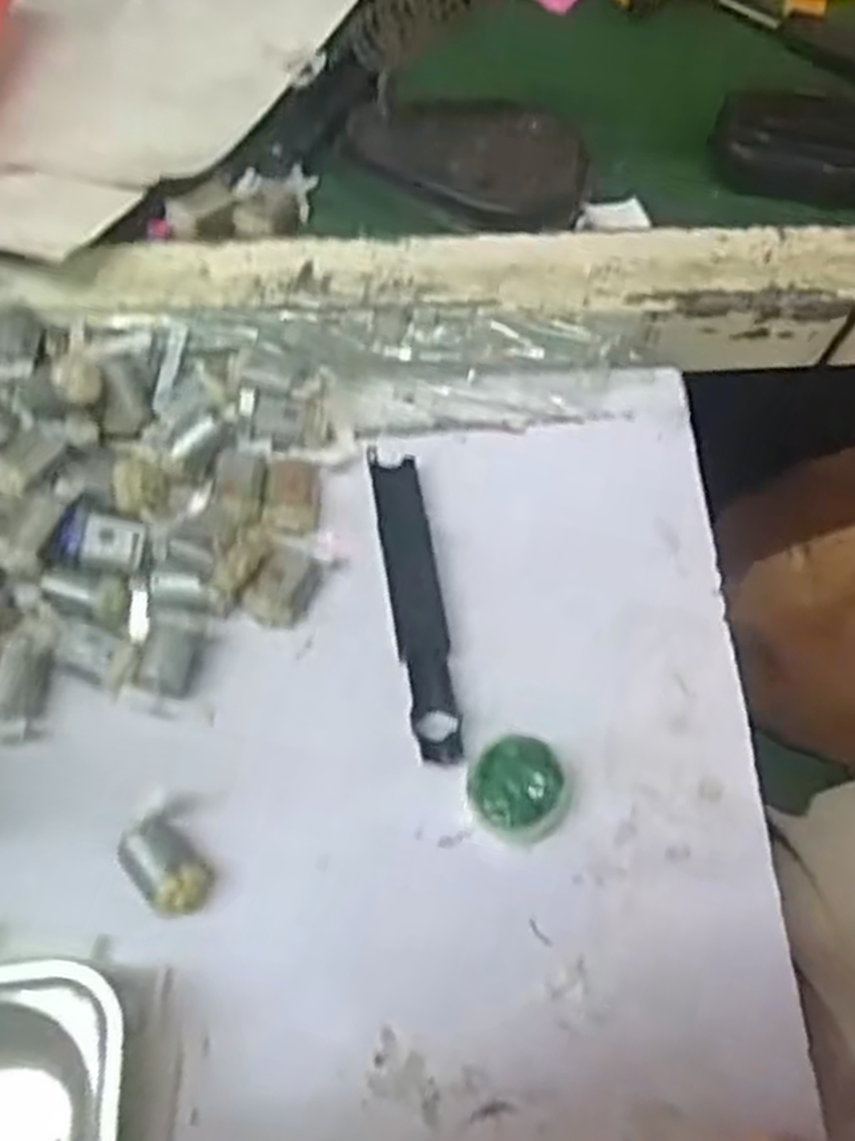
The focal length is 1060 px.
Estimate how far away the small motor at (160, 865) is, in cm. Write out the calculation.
Endpoints: (132, 824), (199, 909)
Physical span ≈ 3.4 cm
Apparent span = √((199 - 132)² + (909 - 824)²) = 108 px
Distance = focal length × physical span / apparent span = 1060 × 3.4 / 108 = 33.4 cm
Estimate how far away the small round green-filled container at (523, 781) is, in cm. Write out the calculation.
Endpoints: (517, 733), (517, 842)
Physical span ≈ 3.7 cm
Apparent span = 842 - 733 = 109 px
Distance = focal length × physical span / apparent span = 1060 × 3.7 / 109 = 36.0 cm
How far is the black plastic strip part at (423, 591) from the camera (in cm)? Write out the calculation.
Endpoints: (394, 464), (443, 765)
Physical span ≈ 11.2 cm
Apparent span = √((443 - 394)² + (765 - 464)²) = 305 px
Distance = focal length × physical span / apparent span = 1060 × 11.2 / 305 = 38.9 cm
